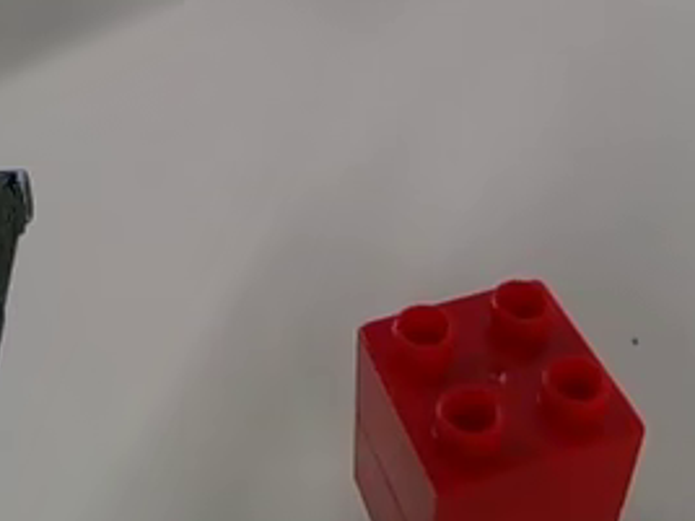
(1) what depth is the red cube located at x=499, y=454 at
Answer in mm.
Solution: 143 mm
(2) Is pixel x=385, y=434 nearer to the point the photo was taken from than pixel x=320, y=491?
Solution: yes
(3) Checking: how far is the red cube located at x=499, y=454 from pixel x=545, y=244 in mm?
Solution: 89 mm
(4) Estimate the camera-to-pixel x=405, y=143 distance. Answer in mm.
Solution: 250 mm
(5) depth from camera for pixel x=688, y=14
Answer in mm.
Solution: 297 mm
